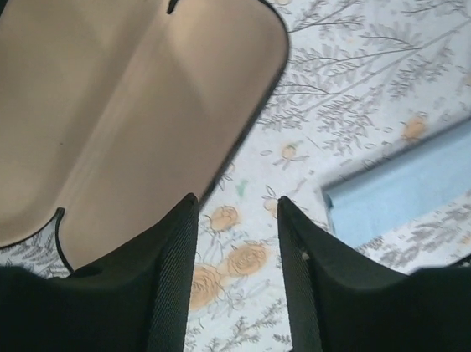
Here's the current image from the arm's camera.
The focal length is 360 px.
Question: How far off are the gripper fingertips from the case seen at <115, 79> in inches?
Answer: 3.2 in.

